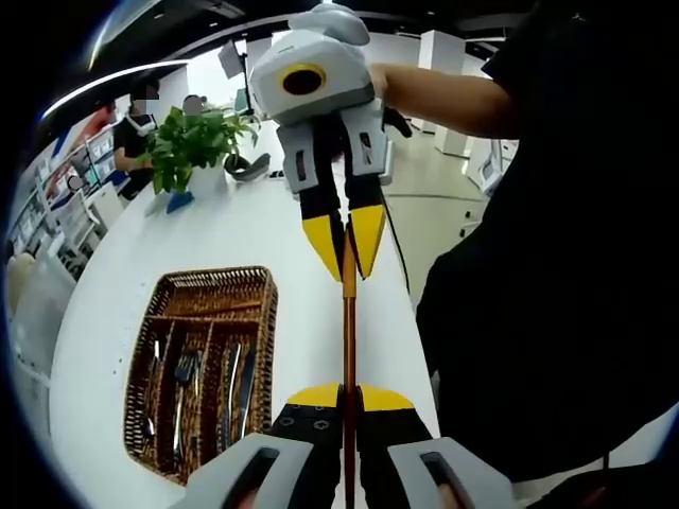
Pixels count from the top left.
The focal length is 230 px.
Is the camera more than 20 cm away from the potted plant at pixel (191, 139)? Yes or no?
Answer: Yes
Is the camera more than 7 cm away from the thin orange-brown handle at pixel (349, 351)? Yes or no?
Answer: Yes
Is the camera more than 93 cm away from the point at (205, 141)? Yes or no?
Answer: No
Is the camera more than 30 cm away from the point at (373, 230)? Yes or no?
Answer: No
